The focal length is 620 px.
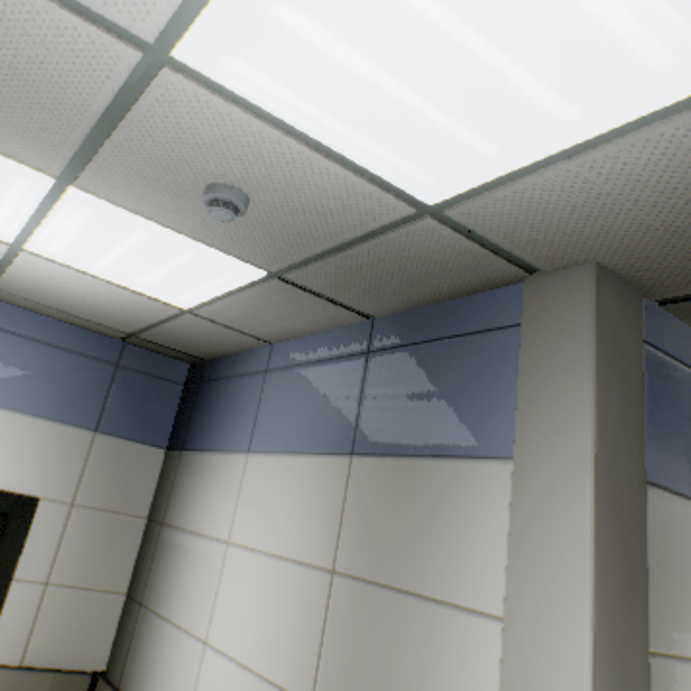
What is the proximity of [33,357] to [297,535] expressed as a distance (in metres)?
2.40

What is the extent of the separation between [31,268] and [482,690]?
2.93 metres

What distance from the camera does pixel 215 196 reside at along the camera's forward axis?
210cm

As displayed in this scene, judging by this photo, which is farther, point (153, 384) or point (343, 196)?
point (153, 384)

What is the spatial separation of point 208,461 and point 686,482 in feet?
9.12

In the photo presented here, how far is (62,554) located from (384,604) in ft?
8.90

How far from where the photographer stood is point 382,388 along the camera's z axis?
2963 mm

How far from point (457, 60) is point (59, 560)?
4.18m

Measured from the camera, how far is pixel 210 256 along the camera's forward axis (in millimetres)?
2758

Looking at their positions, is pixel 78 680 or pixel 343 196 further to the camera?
pixel 78 680

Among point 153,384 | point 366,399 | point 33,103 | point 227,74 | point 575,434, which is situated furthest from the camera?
point 153,384

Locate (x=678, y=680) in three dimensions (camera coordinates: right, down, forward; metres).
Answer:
(1.03, 1.02, 2.17)

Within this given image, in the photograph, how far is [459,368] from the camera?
2.61m

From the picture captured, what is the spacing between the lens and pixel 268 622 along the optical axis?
3.11 metres

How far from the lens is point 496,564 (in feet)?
7.26

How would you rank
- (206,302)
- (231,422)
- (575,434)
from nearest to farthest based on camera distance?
(575,434) < (206,302) < (231,422)

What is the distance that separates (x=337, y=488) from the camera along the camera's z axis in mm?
3001

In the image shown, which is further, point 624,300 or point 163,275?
point 163,275

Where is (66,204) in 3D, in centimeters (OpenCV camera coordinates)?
(-118, -60, 248)

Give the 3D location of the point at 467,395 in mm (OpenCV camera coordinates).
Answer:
(471, 181, 2530)

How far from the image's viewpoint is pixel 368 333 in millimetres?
3178

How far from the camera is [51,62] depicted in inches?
63.1

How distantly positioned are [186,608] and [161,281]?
6.35 feet
